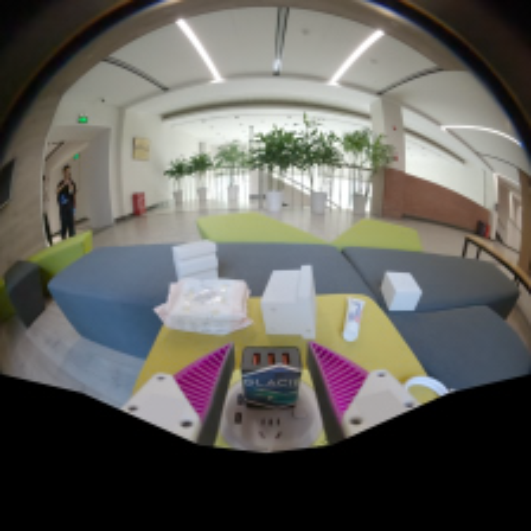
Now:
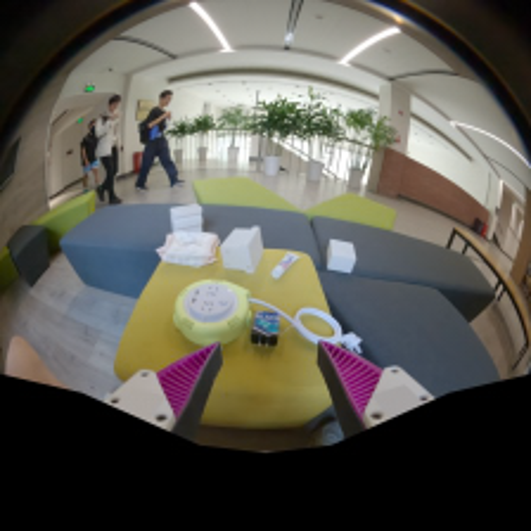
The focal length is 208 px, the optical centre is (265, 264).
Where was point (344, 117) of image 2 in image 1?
[342, 141]
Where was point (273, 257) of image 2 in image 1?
[333, 307]
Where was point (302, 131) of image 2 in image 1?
[301, 162]
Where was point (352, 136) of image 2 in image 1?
[350, 161]
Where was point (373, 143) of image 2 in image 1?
[372, 165]
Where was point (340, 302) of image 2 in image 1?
[420, 351]
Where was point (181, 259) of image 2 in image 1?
[195, 324]
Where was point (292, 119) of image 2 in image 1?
[291, 150]
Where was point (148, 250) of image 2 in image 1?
[147, 305]
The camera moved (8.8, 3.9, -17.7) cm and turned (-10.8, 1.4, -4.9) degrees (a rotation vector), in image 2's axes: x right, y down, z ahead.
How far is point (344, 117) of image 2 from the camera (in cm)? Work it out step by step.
Match in image 1: (342, 141)
Lens distortion: too large to triangulate
Estimated depth ≈ 299.9 cm
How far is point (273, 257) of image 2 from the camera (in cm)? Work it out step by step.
Match in image 1: (333, 307)
Lens distortion: small
With the camera's turn undone = (333, 307) rotated by (10.8, -1.4, 4.9) degrees = (324, 272)
Disparity in x = 324 − 273 = 51 px
Pixels from centre = 324 − 265 = 59 px
Depth = (focal length × move right − pixels from centre × move ahead) ÷ disparity = (208 × 8.8 − 59 × (-17.7)) ÷ 51 = (1830.4 − (-1044.3)) ÷ 51 = 2874.7 ÷ 51 = 56.4 cm
